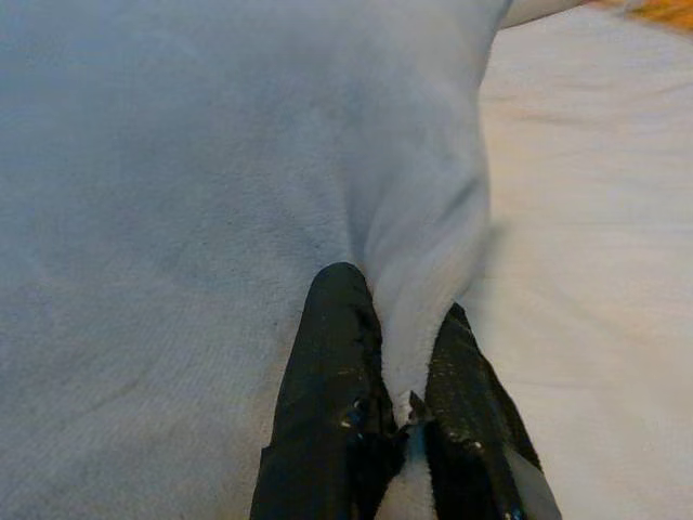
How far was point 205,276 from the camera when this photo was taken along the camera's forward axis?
0.330 ft

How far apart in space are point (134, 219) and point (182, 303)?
0.97 inches

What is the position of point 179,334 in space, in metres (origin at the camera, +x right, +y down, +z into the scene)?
(-0.034, 0.016, 0.093)

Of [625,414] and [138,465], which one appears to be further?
[625,414]

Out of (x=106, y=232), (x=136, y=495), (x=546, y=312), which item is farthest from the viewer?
(x=546, y=312)

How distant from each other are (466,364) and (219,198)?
7.1cm

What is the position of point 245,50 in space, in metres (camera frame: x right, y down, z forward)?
(-0.025, -0.053, 0.115)

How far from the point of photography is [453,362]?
0.208 feet

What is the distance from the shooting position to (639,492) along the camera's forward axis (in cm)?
21.5

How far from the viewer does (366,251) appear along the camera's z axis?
3.80 inches

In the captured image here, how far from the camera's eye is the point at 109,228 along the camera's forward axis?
102mm

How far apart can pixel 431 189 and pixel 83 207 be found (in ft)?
0.259

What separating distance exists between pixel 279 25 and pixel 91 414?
0.100m

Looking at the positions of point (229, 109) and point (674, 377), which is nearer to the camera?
point (229, 109)

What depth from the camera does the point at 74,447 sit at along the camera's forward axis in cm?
7.7

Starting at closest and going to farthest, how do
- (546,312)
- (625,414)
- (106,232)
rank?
(106,232) < (625,414) < (546,312)

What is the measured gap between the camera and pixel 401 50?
0.387 ft

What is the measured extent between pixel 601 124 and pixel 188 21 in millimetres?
544

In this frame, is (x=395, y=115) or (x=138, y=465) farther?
(x=395, y=115)

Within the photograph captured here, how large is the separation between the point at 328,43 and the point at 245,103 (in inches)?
1.08

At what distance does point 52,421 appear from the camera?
0.079m

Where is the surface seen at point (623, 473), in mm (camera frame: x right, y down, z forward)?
(140, 108, 222)

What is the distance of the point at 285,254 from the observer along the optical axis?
104 millimetres
